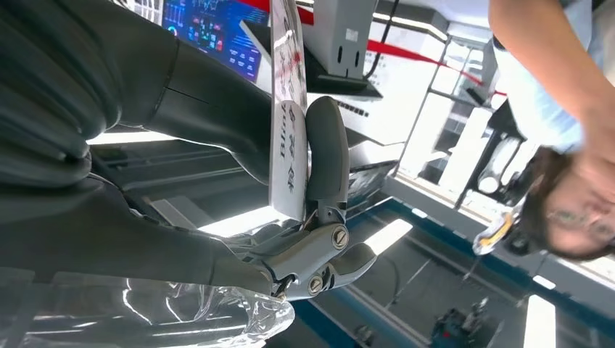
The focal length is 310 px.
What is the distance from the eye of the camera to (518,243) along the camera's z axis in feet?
5.607

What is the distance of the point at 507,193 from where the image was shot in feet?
5.329
